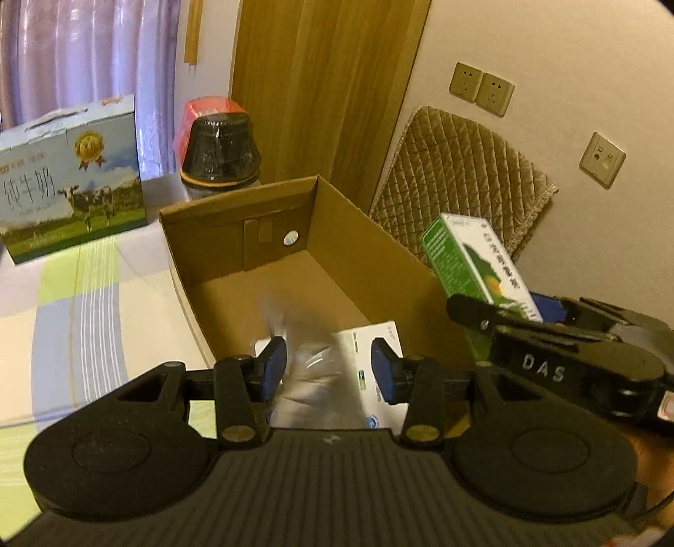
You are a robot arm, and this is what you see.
nearer the camera? the open cardboard box at column 371, row 253 or the point at column 289, row 171
Answer in a sentence.
The open cardboard box at column 371, row 253 is in front.
quick q: the point at column 579, row 330 farther from cam than the point at column 104, row 55? (yes/no)
no
What's the length of the vector from the open cardboard box at column 371, row 253 to the point at column 104, row 55? Tell me briefly.
Approximately 1300 millimetres.
Estimate the distance that separates the point at column 435, row 62 and the point at column 252, row 182. Tell me briefly.
Around 610 millimetres.
Between the point at column 315, row 106 and the point at column 252, row 182, which is nearer the lens? Answer in a sentence.
I'd say the point at column 252, row 182.
